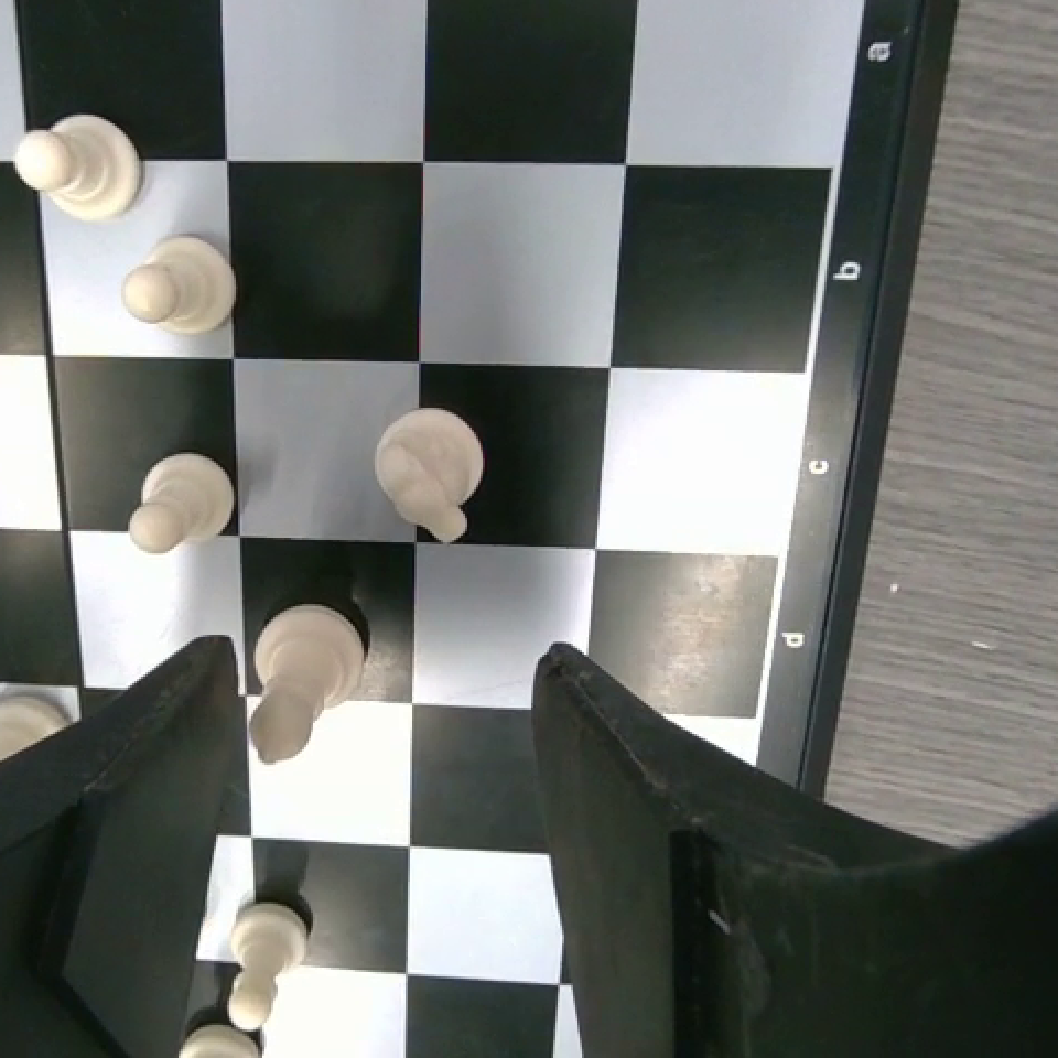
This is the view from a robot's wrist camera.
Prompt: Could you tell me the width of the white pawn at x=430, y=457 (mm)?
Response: 17 mm

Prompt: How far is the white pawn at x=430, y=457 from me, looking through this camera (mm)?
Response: 149 mm

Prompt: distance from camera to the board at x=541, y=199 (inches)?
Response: 5.9 in

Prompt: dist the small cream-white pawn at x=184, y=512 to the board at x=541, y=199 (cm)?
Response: 7.5 cm

